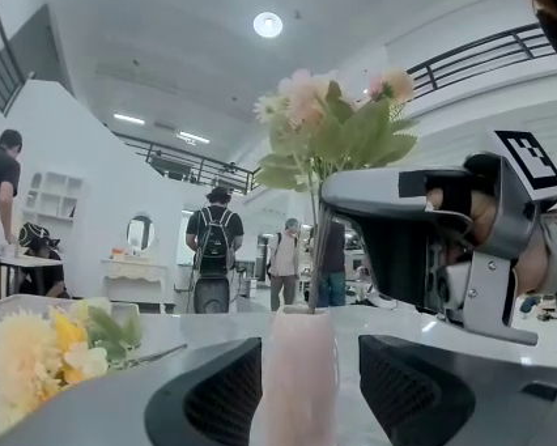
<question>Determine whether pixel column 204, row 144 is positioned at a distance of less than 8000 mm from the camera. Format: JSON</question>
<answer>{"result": true}</answer>
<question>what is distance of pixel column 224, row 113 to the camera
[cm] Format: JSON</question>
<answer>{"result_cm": 532.9}</answer>
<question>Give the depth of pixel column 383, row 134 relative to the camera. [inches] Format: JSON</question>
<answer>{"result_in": 6.1}</answer>
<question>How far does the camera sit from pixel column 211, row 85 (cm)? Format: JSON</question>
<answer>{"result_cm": 438.5}</answer>
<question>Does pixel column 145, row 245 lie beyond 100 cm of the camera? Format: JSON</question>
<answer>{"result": true}</answer>
